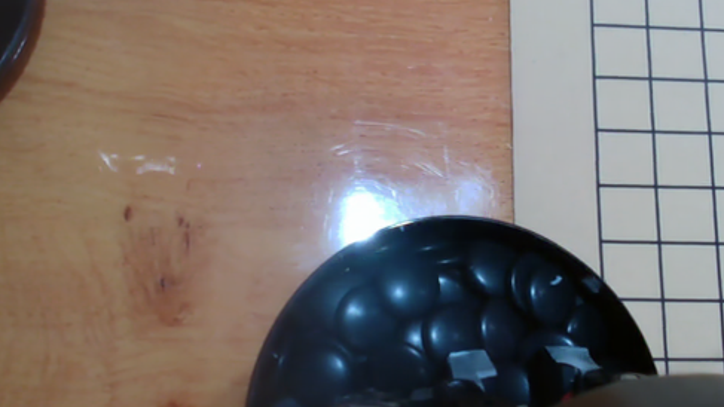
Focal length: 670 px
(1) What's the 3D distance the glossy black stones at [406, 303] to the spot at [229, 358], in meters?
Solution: Around 0.074 m
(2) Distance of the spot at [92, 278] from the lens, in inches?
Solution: Around 9.9 in
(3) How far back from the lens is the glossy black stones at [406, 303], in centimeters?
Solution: Around 22.0 cm
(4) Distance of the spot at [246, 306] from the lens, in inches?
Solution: Around 9.9 in
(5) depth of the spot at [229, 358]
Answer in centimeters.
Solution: Around 24.9 cm
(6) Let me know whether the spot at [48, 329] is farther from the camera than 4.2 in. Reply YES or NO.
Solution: YES
